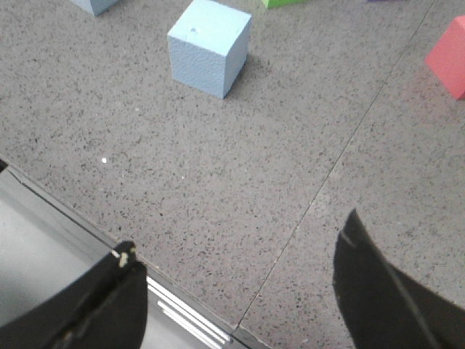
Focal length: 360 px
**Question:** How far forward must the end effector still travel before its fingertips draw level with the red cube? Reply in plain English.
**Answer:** Still 315 mm.

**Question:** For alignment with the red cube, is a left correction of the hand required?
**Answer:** No.

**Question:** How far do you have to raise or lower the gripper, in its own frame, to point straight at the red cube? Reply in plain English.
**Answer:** Looks like 41 mm up.

